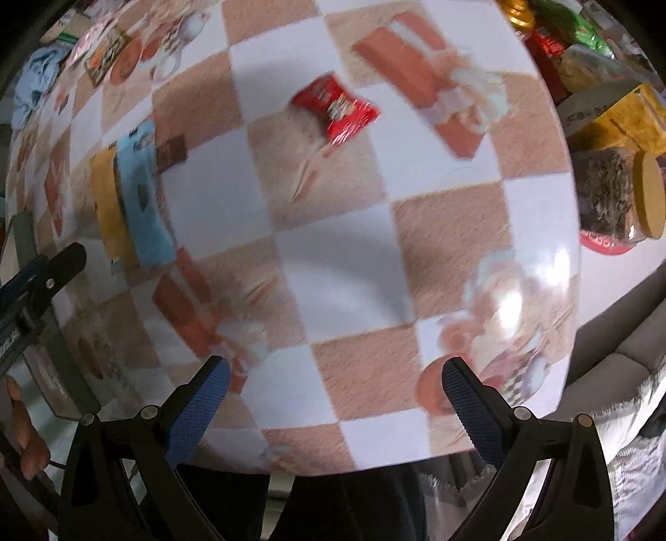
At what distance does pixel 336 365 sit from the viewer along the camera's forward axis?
0.174 m

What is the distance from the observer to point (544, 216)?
0.136m

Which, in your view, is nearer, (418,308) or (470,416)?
(470,416)

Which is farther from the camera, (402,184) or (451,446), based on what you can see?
(451,446)

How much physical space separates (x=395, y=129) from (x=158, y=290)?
194mm

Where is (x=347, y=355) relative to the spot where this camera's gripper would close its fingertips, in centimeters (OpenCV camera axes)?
(0.7, 1.2, 4.2)

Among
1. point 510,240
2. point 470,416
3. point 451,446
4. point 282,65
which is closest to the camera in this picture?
point 470,416

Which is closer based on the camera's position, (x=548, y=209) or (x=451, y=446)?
(x=548, y=209)

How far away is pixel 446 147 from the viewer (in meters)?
0.129

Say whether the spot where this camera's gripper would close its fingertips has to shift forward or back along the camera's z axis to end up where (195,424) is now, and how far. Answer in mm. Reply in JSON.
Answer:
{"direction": "back", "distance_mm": 59}

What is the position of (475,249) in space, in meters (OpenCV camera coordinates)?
(0.091, -0.022, 0.149)

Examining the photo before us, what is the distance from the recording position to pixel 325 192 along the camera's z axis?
139mm

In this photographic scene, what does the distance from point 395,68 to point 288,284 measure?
0.502 ft

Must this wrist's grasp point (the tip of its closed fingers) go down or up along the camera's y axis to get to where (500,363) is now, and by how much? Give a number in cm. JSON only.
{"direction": "down", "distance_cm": 2.8}

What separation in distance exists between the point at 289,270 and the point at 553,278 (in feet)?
0.657

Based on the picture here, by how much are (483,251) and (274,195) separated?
13.6cm

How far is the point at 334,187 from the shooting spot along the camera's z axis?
5.47 inches

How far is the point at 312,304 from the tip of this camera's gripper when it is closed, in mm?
43

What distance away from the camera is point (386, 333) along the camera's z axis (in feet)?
0.545

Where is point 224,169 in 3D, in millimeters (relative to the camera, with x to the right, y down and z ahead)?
(-67, -69, 135)

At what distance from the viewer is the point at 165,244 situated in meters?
0.149

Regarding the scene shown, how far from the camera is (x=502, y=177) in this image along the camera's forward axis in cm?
13.1

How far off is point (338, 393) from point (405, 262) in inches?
4.28

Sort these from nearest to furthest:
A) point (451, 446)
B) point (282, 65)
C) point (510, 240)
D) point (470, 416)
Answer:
point (470, 416), point (282, 65), point (510, 240), point (451, 446)

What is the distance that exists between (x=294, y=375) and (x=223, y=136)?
17.0 cm

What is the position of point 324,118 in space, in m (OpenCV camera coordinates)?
(-0.006, -0.095, 0.125)

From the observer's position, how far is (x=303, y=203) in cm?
14.1
